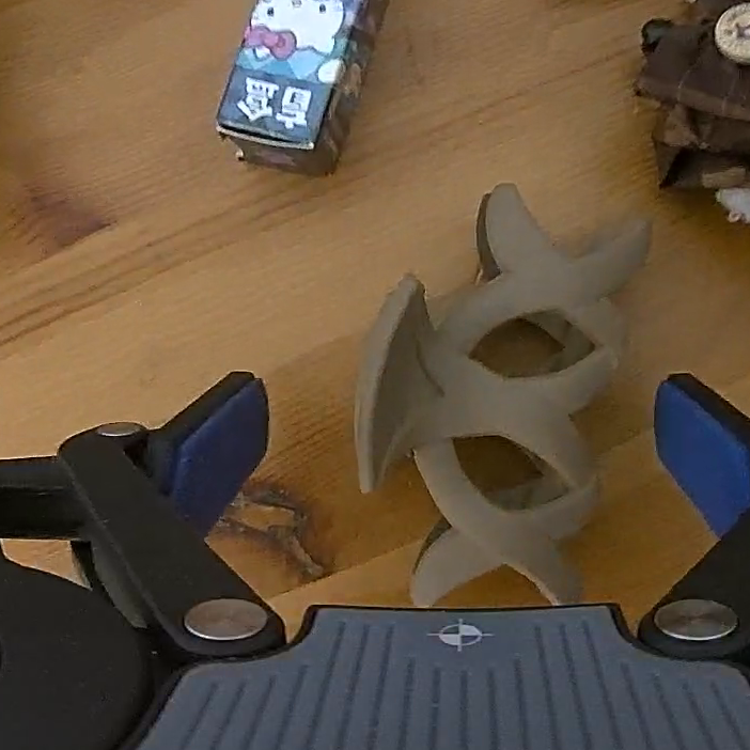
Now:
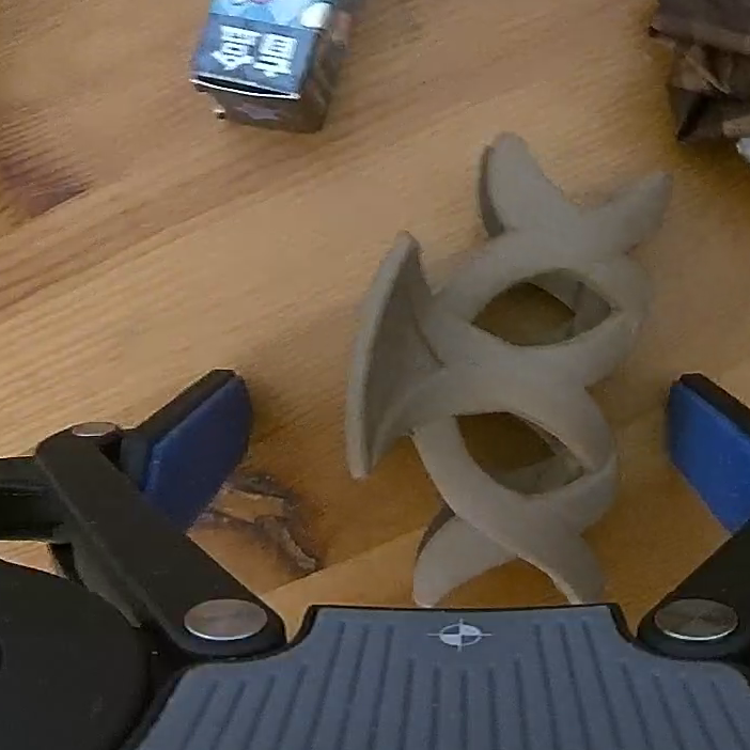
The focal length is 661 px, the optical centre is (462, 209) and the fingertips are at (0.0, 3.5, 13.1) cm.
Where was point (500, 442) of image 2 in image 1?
[492, 463]
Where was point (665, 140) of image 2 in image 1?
[649, 189]
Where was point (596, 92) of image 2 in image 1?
[587, 143]
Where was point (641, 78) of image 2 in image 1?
[629, 131]
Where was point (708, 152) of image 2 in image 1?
[689, 200]
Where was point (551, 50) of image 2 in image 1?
[547, 103]
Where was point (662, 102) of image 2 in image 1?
[648, 153]
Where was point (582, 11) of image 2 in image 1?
[577, 65]
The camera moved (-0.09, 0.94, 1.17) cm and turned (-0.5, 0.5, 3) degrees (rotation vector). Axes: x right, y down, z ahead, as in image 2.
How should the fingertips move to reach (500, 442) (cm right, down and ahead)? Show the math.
Match in image 1: (492, 463)
Lens distortion: too large to triangulate
Depth by eye ≈ 12.5 cm
Right of the camera ≈ 0.7 cm
Down from the camera ≈ 4.6 cm
From the fingertips = (right, down, depth) - fingertips = (0.7, 4.6, 12.5) - (0.0, 3.5, 13.1) = (0.7, 1.1, -0.6) cm
Between the fingers? yes
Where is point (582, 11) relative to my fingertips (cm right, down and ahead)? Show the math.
Match in image 1: (577, 65)
Lens distortion: too large to triangulate
Depth by eye ≈ 13.8 cm
Right of the camera ≈ 2.6 cm
Down from the camera ≈ -4.3 cm
From the fingertips = (right, down, depth) - fingertips = (2.6, -4.3, 13.8) - (0.0, 3.5, 13.1) = (2.6, -7.8, 0.7) cm
Between the fingers? no
